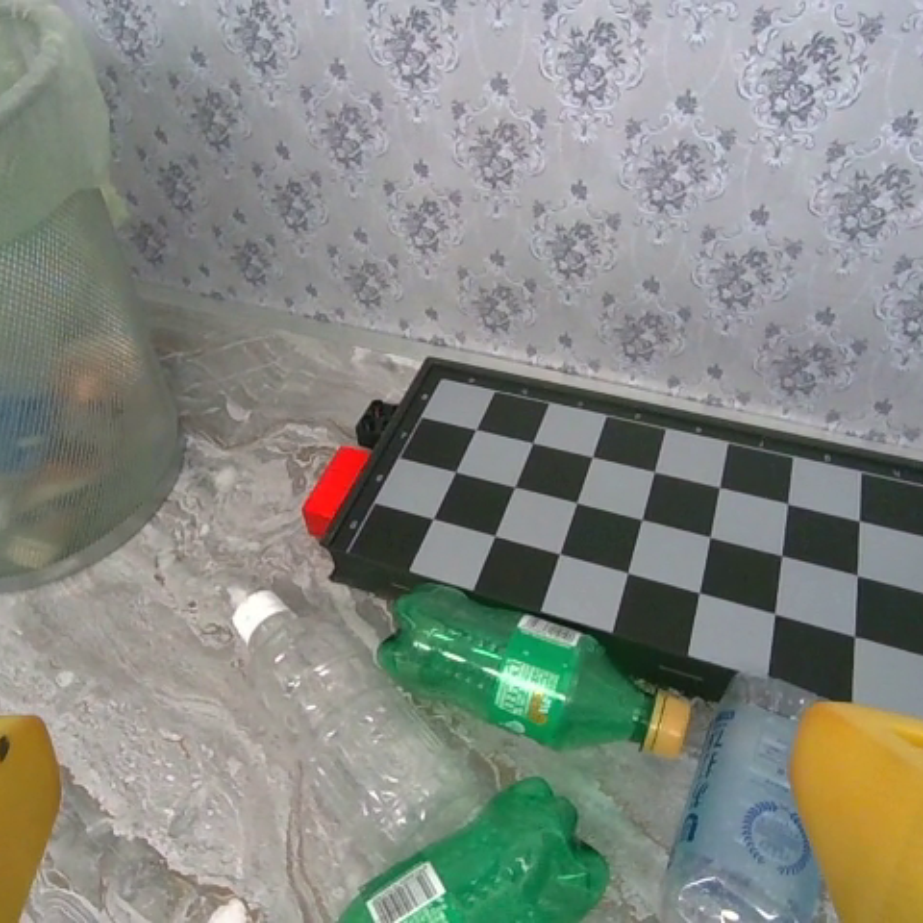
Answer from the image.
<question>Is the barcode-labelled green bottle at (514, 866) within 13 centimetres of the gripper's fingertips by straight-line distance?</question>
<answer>no</answer>
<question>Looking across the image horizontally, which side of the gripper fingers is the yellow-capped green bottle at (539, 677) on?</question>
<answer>right</answer>
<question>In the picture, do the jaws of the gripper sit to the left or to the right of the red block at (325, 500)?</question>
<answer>right</answer>
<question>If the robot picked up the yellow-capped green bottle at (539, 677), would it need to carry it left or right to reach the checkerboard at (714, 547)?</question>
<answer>right</answer>
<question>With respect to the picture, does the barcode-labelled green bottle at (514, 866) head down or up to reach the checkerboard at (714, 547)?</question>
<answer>up</answer>
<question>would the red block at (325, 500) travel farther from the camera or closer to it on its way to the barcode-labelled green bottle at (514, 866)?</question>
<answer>closer</answer>
